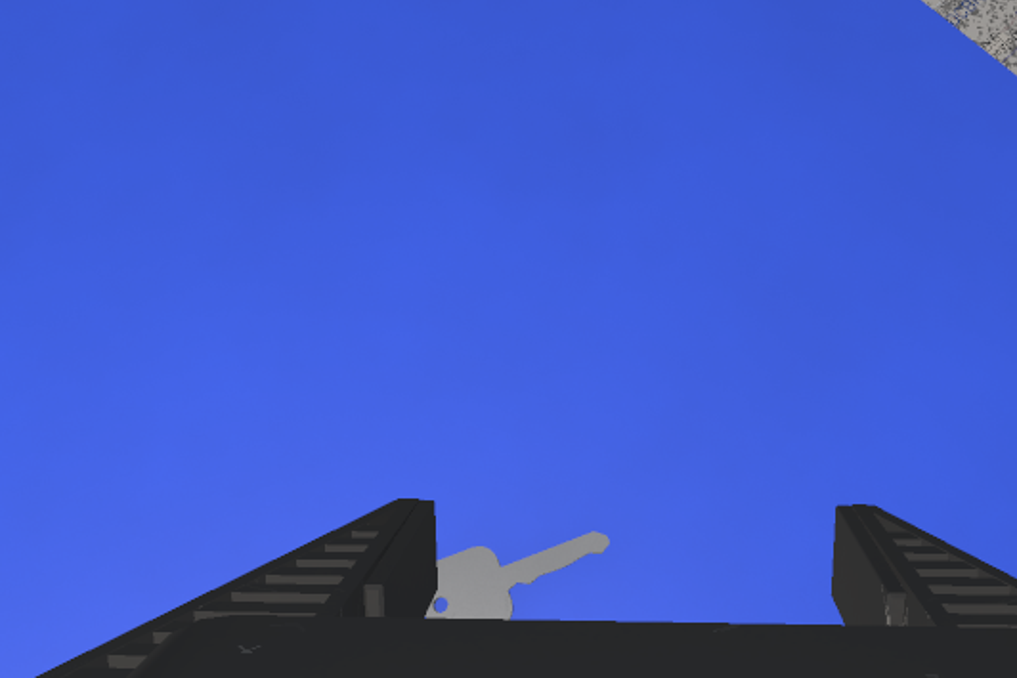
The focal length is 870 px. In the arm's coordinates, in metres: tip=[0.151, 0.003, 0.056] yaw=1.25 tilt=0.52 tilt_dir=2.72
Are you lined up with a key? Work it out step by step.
Key: pixel (490, 583)
Going straight down, the gripper lands at: (612, 583)
Error right in the picture ~ -0.032 m
Error up in the picture ~ -0.001 m
Picture right, in the arm's axes = (cos(yaw), sin(yaw)) = (cos(1.25), sin(1.25)) = (0.315, 0.949)
Picture up, in the arm's axes = (-sin(yaw), cos(yaw)) = (-0.949, 0.315)
Move = error right * picture right + error up * picture up = -0.032 * (0.315, 0.949) + (-0.001) * (-0.949, 0.315) = (-0.009, -0.031) m
Target = tip + move = (0.151, 0.003) + (-0.009, -0.031) = (0.142, -0.028) m
Length of the move = sqrt((-0.009)**2 + (-0.031)**2) = 0.032 m
Lined up (within 0.02 m)? 0.032 >= 0.02, so no
